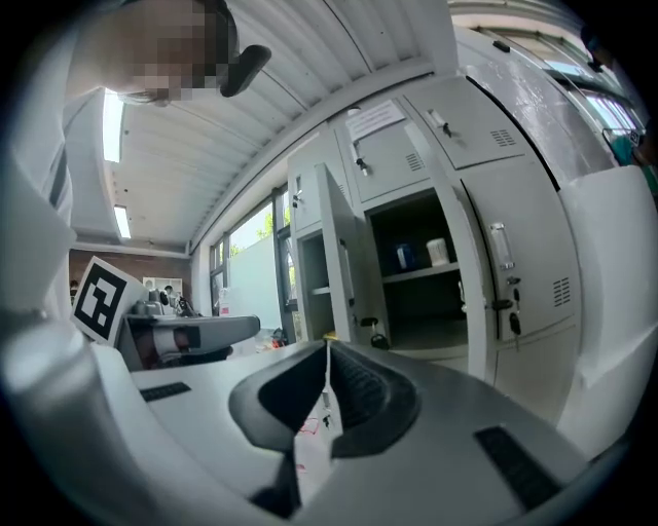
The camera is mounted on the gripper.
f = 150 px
Q: camera to the dark open box @ (422, 299) distance pls
(in cm) Tell me briefly.
A: 68 centimetres from the camera.
Q: At what distance from the camera does the lockers @ (411, 154) appear? (in cm) Tell me briefly.
A: Looks like 40 centimetres.
Q: What's the depth to the surface at (337, 142)? (in cm) Tell me briefly.
A: It's about 56 centimetres away.
